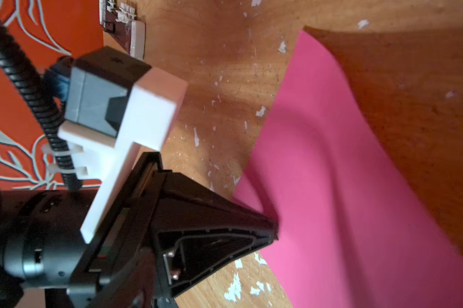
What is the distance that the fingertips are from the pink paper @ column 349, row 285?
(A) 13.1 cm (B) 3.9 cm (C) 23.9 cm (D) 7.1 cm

B

